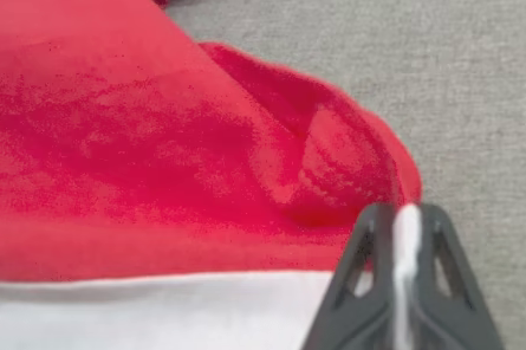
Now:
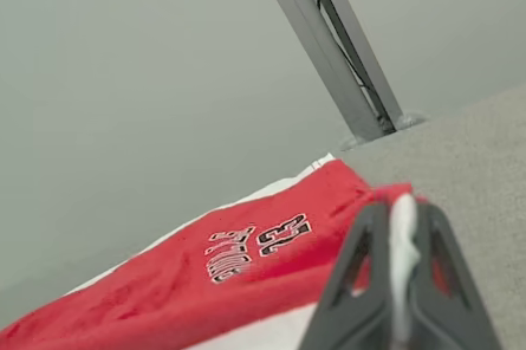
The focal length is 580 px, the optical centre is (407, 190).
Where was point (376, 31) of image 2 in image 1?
out of view
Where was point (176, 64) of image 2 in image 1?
out of view
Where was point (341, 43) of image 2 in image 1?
out of view
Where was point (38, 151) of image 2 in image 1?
out of view
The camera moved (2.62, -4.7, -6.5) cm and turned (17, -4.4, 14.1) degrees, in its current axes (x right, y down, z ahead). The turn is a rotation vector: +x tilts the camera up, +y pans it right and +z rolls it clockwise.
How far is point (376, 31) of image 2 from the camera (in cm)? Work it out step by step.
Same point in image 1: out of view, so can't triangulate
Estimated depth ~ 68.1 cm
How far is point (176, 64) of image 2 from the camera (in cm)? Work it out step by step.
Same point in image 1: out of view, so can't triangulate
Estimated depth ~ 70.0 cm
